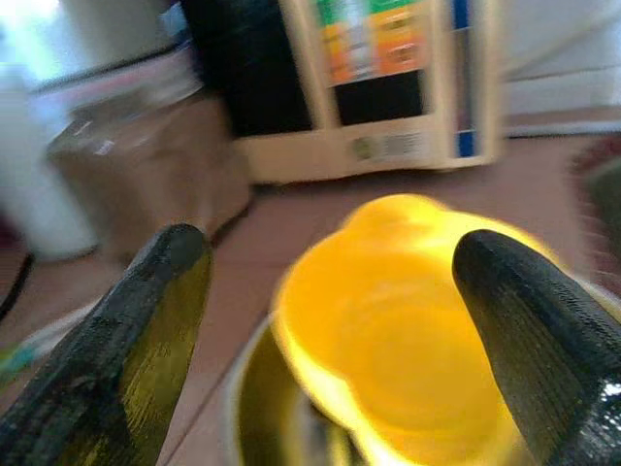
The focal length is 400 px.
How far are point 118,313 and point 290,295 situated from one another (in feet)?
0.35

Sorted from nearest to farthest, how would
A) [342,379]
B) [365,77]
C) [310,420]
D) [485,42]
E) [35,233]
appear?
[342,379], [310,420], [485,42], [365,77], [35,233]

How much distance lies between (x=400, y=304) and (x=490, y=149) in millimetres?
160

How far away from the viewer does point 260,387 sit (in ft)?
0.57

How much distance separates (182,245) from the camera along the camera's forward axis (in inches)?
3.43

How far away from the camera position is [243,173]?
0.34 metres

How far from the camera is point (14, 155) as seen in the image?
1.060ft

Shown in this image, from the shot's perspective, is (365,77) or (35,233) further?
(35,233)

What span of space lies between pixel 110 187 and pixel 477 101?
271 millimetres

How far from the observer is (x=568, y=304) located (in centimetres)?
6.6

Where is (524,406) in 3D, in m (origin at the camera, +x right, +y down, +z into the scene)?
(0.039, 0.032, 0.072)

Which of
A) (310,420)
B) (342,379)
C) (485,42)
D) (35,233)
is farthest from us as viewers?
(35,233)

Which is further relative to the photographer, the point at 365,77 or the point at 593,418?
the point at 365,77

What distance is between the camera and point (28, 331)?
11.23 inches

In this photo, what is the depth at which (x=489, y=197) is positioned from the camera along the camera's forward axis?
0.30 meters

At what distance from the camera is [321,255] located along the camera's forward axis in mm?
188

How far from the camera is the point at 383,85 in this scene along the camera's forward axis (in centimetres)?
28.3

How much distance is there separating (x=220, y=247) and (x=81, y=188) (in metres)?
0.12

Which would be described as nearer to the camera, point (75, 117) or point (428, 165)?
point (75, 117)

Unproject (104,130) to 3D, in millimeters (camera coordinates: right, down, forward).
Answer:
(-141, -68, 263)

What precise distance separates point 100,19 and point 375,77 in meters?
0.19

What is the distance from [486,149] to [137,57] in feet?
0.85

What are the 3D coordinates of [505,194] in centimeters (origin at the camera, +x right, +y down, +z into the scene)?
(14.5, -2.9, 29.7)
